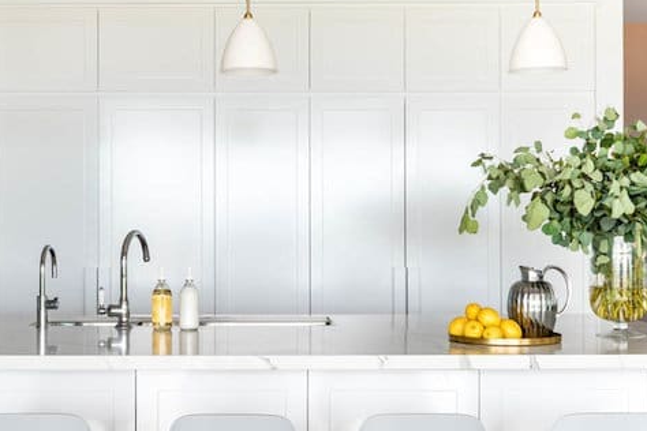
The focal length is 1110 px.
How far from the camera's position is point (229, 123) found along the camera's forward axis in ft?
18.9

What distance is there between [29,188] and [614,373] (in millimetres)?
3352

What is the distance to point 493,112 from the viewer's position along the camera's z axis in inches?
233

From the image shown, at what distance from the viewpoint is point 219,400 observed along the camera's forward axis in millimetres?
3130

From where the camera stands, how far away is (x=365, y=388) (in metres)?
3.19

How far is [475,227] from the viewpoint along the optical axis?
3.51 metres

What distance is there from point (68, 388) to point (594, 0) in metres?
3.87

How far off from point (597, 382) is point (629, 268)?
0.47 meters

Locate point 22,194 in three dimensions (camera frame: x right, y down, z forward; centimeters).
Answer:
(-156, -11, 562)

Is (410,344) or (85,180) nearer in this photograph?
(410,344)

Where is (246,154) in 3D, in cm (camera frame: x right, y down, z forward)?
(-40, -31, 578)

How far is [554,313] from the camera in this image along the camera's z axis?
11.2 feet

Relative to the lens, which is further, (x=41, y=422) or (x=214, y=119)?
(x=214, y=119)

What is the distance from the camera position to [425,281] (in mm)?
5881

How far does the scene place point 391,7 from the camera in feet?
19.2

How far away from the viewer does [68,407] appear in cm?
309

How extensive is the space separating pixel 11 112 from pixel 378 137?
1.90 m

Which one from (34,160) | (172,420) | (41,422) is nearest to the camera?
(41,422)

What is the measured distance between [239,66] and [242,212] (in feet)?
6.73

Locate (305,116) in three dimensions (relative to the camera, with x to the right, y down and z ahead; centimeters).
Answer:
(-10, -51, 582)

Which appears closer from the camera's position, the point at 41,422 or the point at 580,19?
the point at 41,422

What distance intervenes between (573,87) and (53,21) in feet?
8.83

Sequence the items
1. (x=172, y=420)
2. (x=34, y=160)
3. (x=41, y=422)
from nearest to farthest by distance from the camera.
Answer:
(x=41, y=422), (x=172, y=420), (x=34, y=160)
